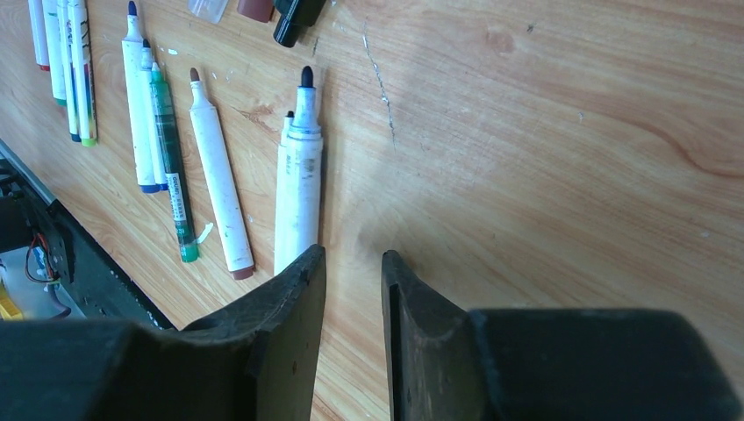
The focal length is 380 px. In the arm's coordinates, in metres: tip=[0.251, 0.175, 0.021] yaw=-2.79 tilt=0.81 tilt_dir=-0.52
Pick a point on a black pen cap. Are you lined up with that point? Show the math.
Black pen cap: at (296, 24)
Going straight down, the gripper lands at: (368, 245)
Error right in the image: about -0.025 m
Error up in the image: about 0.086 m
Image right, in the arm's axes = (cos(yaw), sin(yaw)) = (cos(-2.79), sin(-2.79)) = (-0.939, -0.344)
Image up, in the arm's axes = (-sin(yaw), cos(yaw)) = (0.344, -0.939)
Move = error right * image right + error up * image up = -0.025 * (-0.939, -0.344) + 0.086 * (0.344, -0.939) = (0.053, -0.072) m
Goal = tip + move = (0.251, 0.175) + (0.053, -0.072) = (0.304, 0.103) m
Length of the move = sqrt(0.053^2 + (-0.072)^2) = 0.089 m
Lined up (within 0.02 m)? 0.089 >= 0.02, so no
